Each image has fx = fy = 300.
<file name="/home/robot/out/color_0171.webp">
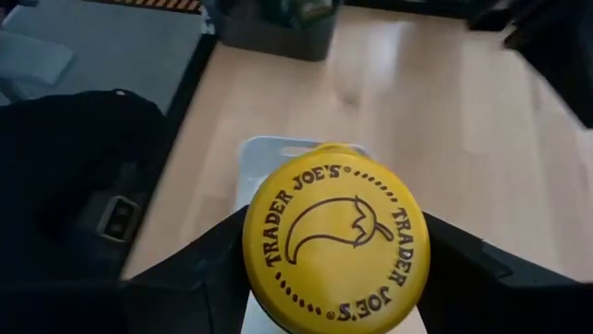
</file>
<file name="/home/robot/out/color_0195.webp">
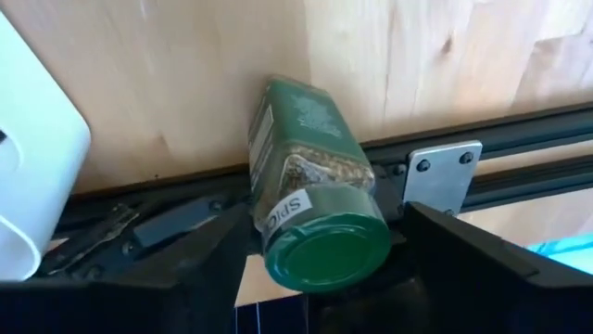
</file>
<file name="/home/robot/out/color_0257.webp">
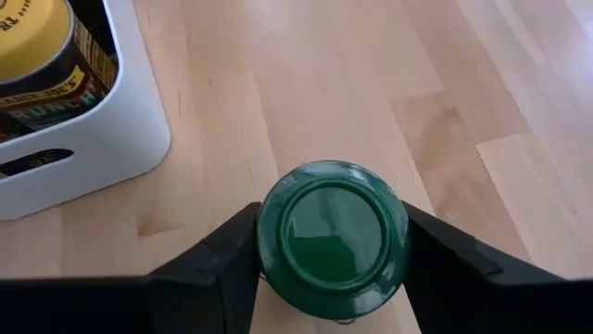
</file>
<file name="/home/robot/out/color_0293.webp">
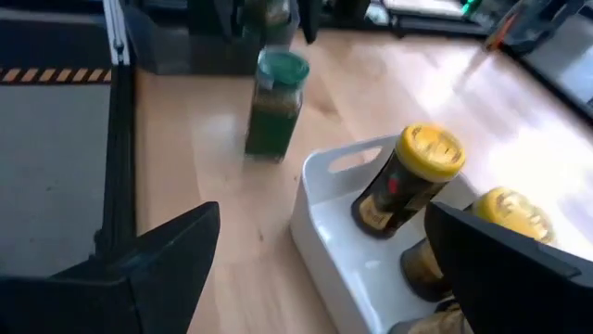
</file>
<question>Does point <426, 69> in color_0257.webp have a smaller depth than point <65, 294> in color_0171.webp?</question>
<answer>No.</answer>
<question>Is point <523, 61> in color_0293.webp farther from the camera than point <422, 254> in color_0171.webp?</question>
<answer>Yes.</answer>
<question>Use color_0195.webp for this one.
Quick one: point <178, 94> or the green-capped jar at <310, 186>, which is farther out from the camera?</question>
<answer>Point <178, 94>.</answer>
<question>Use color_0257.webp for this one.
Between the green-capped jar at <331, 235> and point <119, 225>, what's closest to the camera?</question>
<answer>The green-capped jar at <331, 235>.</answer>
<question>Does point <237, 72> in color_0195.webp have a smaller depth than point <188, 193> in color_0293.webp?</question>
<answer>Yes.</answer>
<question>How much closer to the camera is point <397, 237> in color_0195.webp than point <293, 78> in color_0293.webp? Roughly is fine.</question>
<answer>8cm.</answer>
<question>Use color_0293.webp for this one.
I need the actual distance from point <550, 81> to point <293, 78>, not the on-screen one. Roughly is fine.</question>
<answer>61cm.</answer>
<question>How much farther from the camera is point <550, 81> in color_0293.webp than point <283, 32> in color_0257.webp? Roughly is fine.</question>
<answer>33cm.</answer>
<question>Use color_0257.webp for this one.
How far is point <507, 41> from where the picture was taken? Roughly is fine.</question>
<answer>25cm.</answer>
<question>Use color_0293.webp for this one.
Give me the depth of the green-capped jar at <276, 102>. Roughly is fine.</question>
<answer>25cm.</answer>
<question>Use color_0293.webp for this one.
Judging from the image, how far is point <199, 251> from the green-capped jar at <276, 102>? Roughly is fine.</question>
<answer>18cm.</answer>
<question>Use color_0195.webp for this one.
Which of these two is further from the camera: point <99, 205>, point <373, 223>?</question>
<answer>Point <99, 205>.</answer>
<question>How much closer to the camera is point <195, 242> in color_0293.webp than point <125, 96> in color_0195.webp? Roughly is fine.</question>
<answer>8cm.</answer>
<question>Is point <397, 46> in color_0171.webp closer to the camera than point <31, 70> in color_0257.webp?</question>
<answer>No.</answer>
